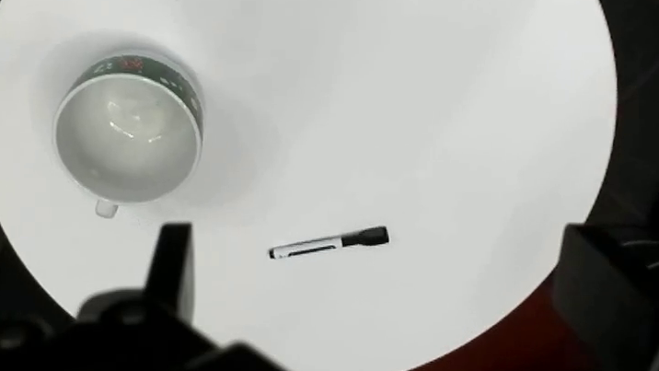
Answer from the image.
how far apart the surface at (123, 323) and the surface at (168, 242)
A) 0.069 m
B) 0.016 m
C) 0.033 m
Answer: C
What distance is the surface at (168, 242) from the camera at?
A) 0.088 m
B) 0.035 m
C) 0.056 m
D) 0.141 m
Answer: D
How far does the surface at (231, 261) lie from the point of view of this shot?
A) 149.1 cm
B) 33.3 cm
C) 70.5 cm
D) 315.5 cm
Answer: C
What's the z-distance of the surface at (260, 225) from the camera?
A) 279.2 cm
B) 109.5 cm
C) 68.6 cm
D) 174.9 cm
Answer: C
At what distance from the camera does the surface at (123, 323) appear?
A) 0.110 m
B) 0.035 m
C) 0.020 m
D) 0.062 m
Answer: A
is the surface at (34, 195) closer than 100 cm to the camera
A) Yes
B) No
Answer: A
